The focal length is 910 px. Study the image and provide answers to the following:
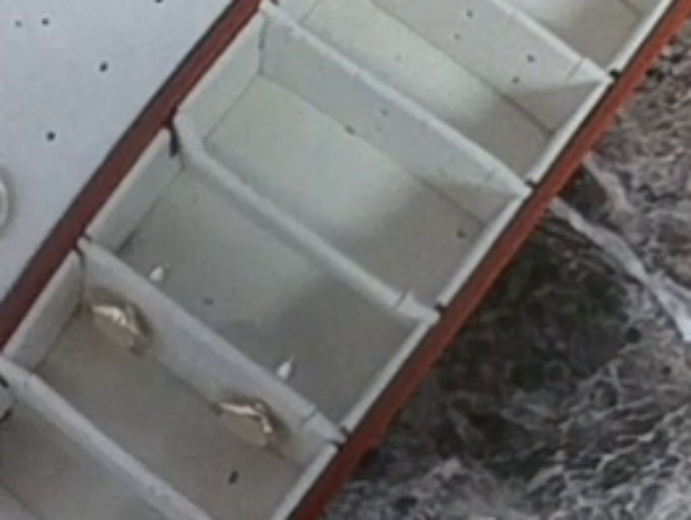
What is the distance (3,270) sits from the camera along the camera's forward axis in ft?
0.469

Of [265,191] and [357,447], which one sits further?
[265,191]

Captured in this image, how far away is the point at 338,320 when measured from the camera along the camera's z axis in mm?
163

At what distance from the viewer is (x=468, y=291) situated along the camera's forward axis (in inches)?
5.55

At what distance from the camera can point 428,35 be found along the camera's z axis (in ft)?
0.537

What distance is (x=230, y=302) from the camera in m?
0.164

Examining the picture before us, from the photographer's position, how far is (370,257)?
0.163m

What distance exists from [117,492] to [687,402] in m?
0.108

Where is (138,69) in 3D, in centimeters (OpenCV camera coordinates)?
(-3.5, -3.1, 14.6)

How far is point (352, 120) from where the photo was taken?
0.523ft

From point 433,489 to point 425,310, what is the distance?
0.129 feet

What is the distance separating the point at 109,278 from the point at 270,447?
0.133 ft

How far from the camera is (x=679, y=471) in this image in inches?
6.31

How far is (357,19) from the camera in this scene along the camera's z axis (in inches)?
6.55

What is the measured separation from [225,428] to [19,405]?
0.040 m

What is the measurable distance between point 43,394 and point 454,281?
0.227 ft

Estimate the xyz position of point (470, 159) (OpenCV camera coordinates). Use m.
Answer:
(0.020, -0.016, 0.146)

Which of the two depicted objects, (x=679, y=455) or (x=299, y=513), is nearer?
(x=299, y=513)

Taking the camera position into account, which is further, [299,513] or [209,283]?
[209,283]

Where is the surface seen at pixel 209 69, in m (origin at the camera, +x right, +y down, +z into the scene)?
(-0.023, -0.031, 0.146)

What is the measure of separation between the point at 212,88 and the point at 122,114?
1.6cm
